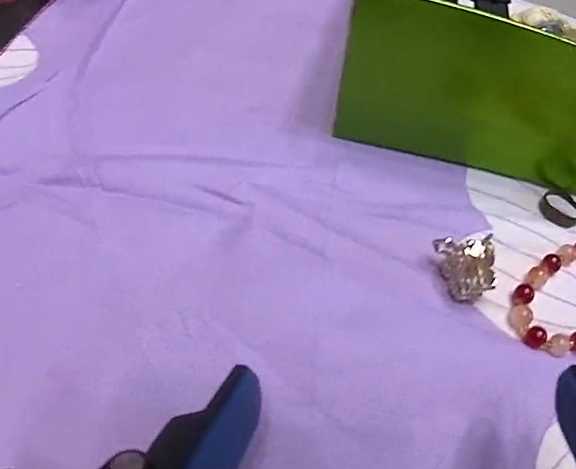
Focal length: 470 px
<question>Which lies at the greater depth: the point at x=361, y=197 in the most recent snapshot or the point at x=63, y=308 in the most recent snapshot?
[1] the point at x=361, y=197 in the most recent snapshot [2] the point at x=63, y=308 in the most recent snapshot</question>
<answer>[1] the point at x=361, y=197 in the most recent snapshot</answer>
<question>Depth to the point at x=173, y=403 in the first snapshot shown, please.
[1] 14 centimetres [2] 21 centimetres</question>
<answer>[1] 14 centimetres</answer>
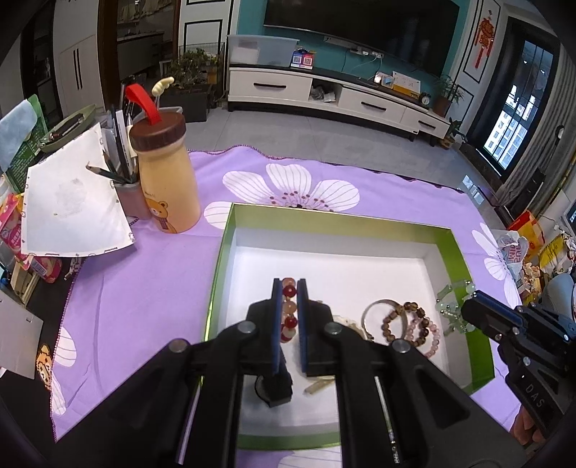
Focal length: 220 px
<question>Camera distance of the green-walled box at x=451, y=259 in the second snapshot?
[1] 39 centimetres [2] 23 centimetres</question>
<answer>[2] 23 centimetres</answer>
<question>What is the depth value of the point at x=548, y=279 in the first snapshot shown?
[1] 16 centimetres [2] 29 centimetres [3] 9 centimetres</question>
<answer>[1] 16 centimetres</answer>
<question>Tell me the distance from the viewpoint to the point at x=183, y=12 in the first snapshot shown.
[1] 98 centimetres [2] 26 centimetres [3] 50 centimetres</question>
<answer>[2] 26 centimetres</answer>
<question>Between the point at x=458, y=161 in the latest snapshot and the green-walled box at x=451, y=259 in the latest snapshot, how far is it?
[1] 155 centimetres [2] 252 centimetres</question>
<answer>[2] 252 centimetres</answer>
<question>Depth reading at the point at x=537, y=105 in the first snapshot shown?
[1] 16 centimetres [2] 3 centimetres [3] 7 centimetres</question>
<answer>[1] 16 centimetres</answer>
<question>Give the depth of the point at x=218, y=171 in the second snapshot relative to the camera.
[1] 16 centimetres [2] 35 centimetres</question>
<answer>[2] 35 centimetres</answer>
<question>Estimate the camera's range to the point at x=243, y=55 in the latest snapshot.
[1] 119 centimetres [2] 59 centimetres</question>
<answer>[1] 119 centimetres</answer>
